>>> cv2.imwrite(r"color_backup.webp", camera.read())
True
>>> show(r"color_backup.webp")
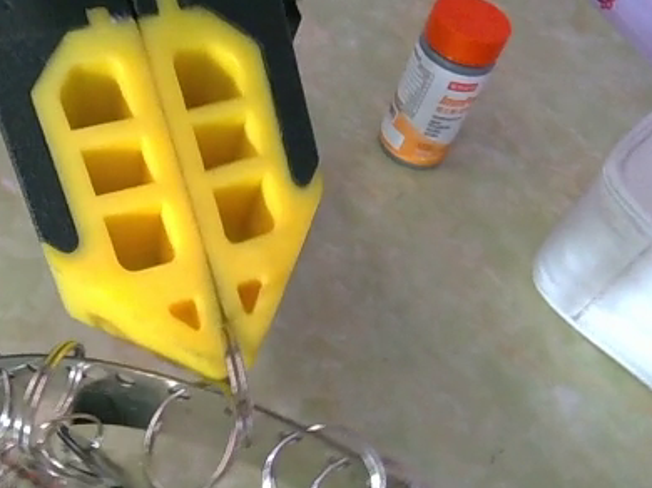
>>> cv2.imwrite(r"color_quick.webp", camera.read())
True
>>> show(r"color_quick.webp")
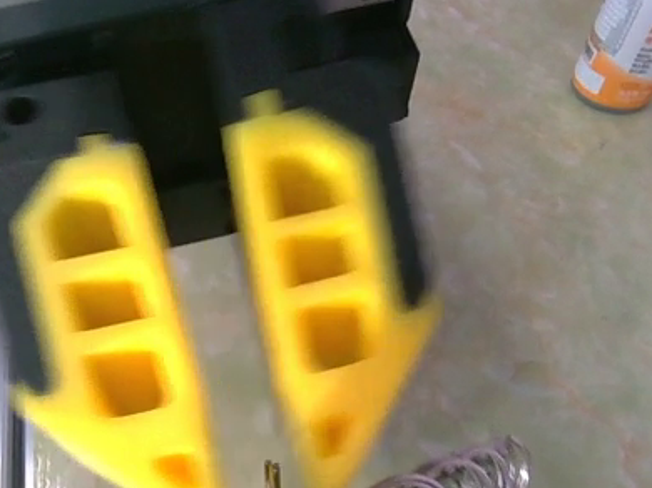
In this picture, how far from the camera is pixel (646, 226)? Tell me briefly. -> Measured from the camera, pixel (646, 226) is 39.3 cm away.
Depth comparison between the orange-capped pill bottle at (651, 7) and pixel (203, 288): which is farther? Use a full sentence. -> Of the orange-capped pill bottle at (651, 7) and pixel (203, 288), the more distant from the viewpoint is the orange-capped pill bottle at (651, 7).
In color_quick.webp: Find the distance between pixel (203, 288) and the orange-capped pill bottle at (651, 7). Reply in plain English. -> Straight-line distance, pixel (203, 288) to the orange-capped pill bottle at (651, 7): 29.9 cm.
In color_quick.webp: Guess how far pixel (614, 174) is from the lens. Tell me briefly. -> Along the camera's viewing axis, pixel (614, 174) is 42.0 cm out.
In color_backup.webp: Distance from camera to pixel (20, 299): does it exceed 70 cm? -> no
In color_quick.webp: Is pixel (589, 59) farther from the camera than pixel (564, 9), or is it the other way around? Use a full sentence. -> Ranking pixel (589, 59) and pixel (564, 9) by depth, the farther comes out as pixel (564, 9).
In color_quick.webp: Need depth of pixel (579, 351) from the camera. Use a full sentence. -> From where the picture was taken, pixel (579, 351) is about 33.7 cm away.
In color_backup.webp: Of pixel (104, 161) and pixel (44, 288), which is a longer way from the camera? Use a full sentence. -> Of pixel (104, 161) and pixel (44, 288), the one sitting further away is pixel (44, 288).
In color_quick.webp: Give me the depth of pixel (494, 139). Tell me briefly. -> The z-distance from the camera to pixel (494, 139) is 43.6 cm.
